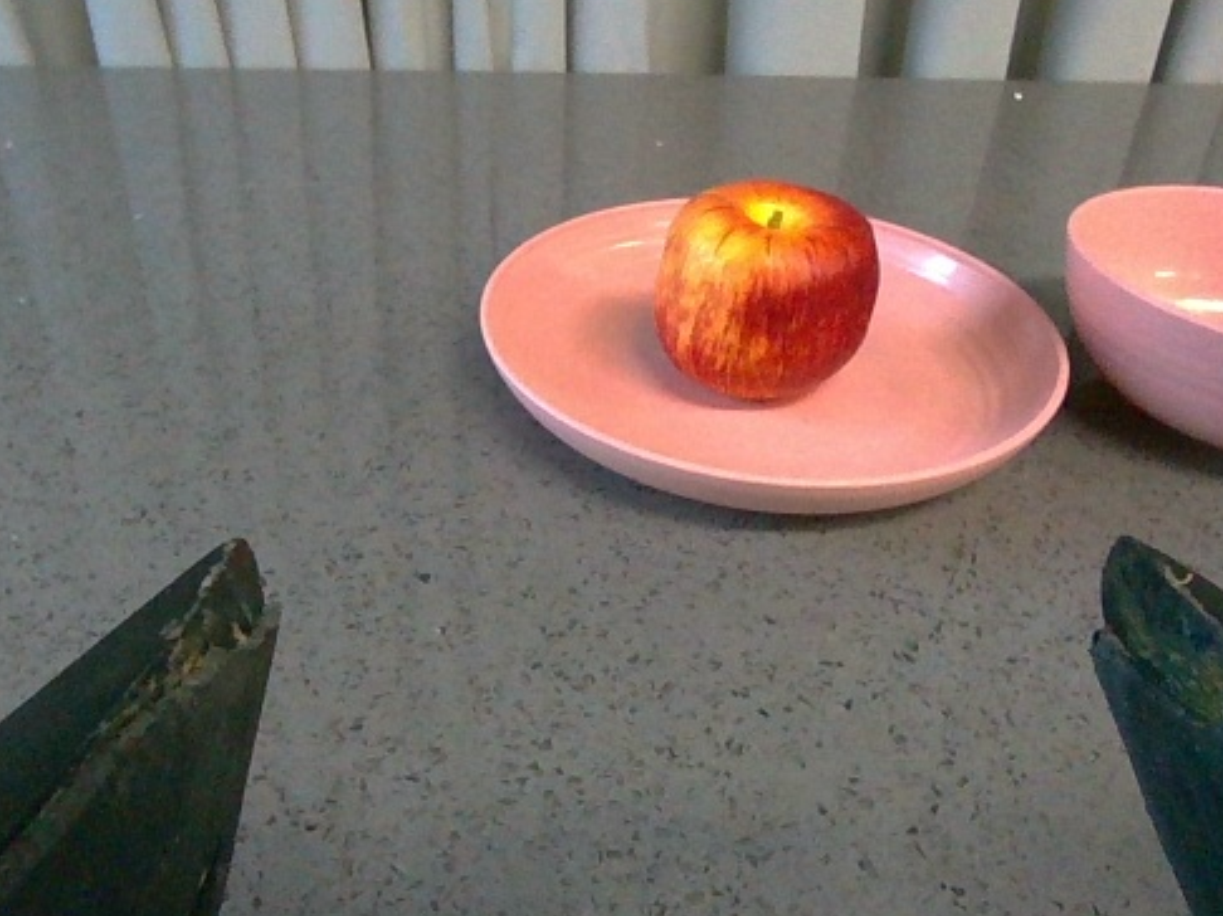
distance from the apple at [766, 285] to the plate at [932, 406] is roughly 8.2 centimeters
The span of the apple at [766, 285] from edge to edge is 6.7 centimeters.
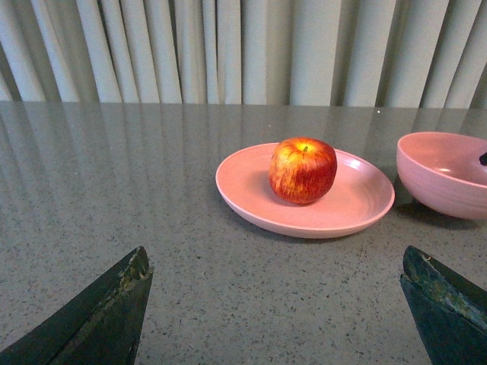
distance from the plate at [350, 214] to the apple at [302, 169] is roughly 7.6 centimeters
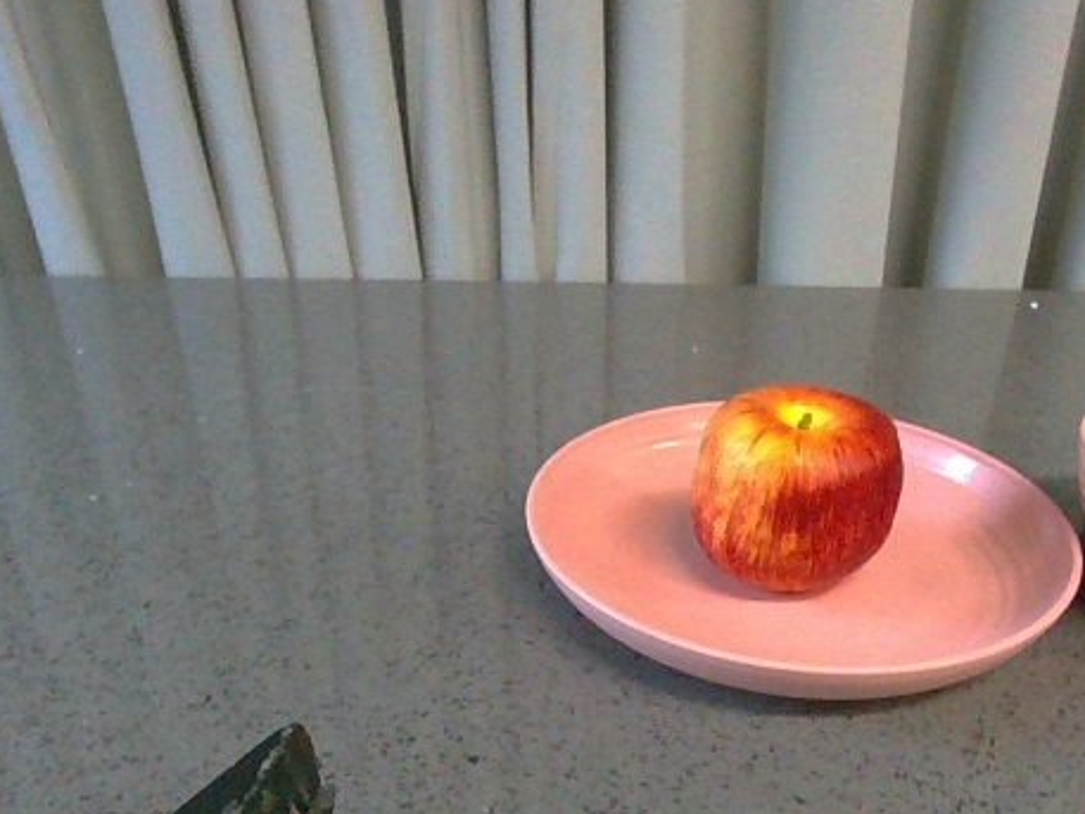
distance from the apple at [798, 490] to the plate at [618, 539] is roughly 8.5 centimeters
